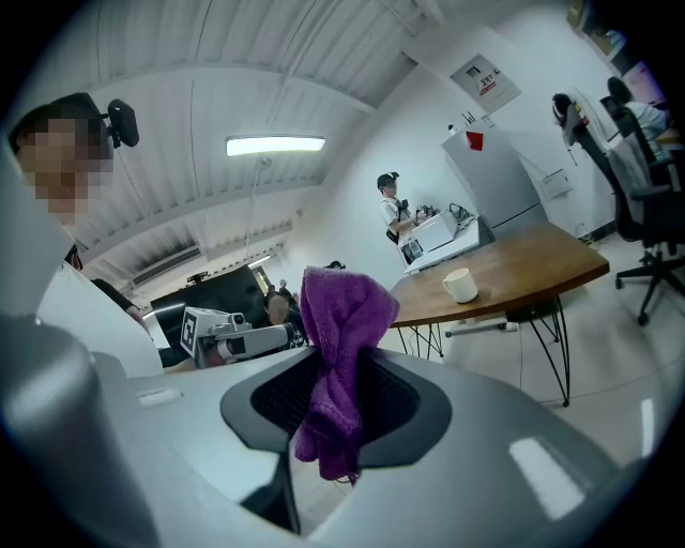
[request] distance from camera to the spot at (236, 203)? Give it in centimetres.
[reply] 258.1 cm
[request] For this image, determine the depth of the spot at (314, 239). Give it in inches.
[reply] 164.4 in
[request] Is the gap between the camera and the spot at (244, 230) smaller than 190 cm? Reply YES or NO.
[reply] NO
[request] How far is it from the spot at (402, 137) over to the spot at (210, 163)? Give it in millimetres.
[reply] 2701 mm
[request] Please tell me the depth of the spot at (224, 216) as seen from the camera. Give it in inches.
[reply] 105.1 in
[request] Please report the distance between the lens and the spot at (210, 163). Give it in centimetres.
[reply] 156.2 cm
